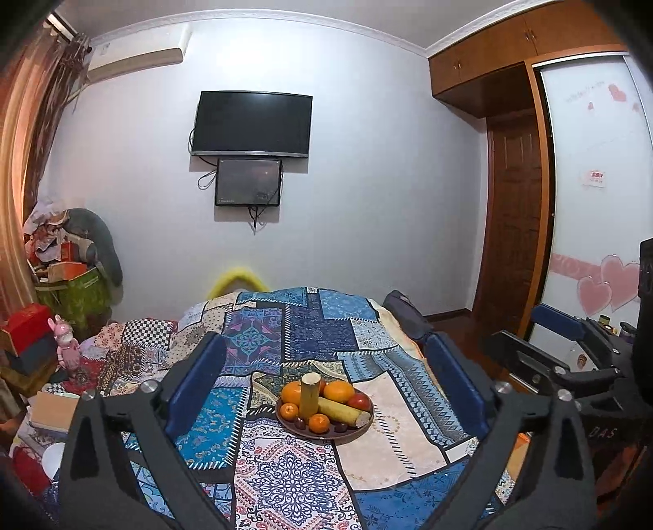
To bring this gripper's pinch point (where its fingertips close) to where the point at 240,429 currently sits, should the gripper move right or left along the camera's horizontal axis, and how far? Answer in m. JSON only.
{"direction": "left", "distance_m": 0.162}

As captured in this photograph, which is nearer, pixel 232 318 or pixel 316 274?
pixel 232 318

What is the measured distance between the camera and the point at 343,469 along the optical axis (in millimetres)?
296

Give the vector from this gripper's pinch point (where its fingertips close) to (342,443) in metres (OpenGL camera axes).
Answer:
(0.025, -0.283, -0.227)

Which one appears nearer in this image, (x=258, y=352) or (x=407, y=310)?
(x=258, y=352)

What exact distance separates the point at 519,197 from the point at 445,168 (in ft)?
2.351

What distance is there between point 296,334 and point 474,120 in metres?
2.508

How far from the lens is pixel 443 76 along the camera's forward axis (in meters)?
1.487

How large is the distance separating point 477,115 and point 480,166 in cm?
53.0

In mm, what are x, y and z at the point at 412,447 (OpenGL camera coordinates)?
(147, -322, -332)

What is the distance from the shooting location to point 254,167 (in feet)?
4.476

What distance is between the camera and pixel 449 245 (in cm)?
204.5

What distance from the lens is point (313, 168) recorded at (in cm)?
154.8

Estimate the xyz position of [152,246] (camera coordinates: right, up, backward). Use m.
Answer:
(-1.125, 0.104, -1.320)

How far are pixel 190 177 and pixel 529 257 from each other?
8.336 ft

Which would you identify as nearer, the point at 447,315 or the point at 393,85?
the point at 393,85

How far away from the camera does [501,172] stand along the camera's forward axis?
1777 mm

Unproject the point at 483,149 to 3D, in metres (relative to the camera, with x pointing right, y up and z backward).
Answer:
(1.522, 1.115, -1.924)

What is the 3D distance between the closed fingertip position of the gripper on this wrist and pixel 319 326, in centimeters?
65.6

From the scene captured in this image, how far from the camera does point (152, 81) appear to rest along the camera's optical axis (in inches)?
41.07

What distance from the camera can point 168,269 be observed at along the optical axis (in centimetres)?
138.6

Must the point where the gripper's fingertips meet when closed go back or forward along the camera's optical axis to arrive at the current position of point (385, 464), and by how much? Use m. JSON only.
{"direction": "forward", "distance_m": 0.171}

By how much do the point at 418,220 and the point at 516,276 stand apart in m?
1.012

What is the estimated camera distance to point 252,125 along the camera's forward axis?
51.44 inches

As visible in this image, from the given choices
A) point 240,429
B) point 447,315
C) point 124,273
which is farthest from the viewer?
point 447,315

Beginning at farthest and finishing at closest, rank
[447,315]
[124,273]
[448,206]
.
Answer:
1. [447,315]
2. [448,206]
3. [124,273]

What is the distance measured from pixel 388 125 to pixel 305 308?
1508mm
